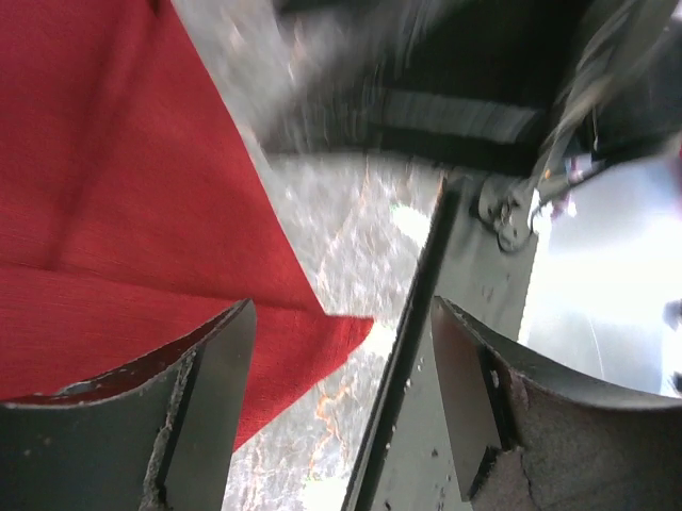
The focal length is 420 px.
Which of the spot at pixel (372, 29) or the spot at pixel (100, 199) is the shorter distance from the camera? Tell me briefly.
The spot at pixel (372, 29).

Range to the spot at pixel (151, 36) (cm)? Answer in a sentence.
It's 20.1 cm away.

Give me the range from the camera to the spot at pixel (302, 443). Answer in cm. Tell me briefly.
24.3 cm from the camera.

